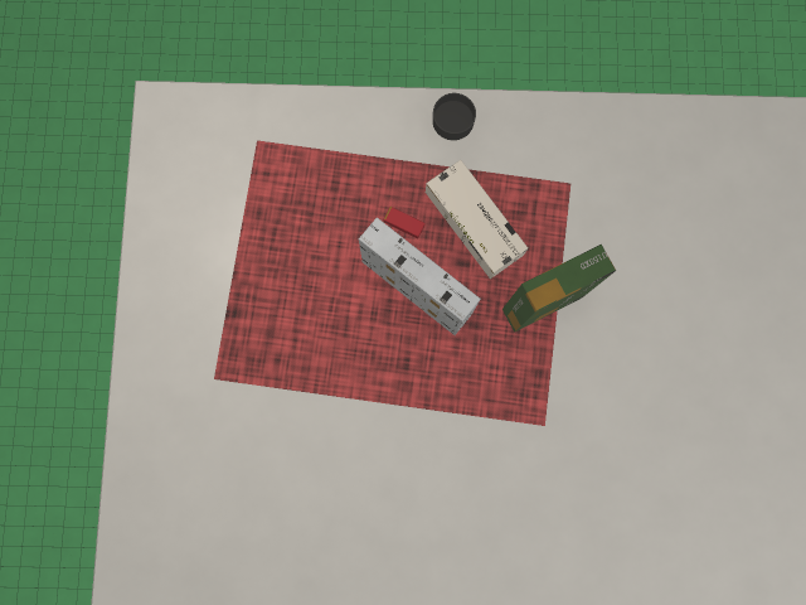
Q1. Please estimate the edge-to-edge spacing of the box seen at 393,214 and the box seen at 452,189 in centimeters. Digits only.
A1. 3

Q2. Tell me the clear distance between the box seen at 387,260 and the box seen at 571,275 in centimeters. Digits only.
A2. 4

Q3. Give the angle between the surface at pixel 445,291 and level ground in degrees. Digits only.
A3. 0

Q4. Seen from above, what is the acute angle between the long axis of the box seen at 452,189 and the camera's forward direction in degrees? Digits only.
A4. 39

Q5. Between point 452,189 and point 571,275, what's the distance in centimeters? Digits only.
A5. 22

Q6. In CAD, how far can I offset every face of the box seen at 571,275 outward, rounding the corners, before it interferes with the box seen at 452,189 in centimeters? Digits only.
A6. 4

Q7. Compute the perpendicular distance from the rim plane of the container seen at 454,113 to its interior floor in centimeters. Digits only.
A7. 2

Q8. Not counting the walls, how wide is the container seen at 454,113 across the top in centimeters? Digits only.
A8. 5

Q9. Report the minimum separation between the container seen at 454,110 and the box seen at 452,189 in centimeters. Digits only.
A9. 4

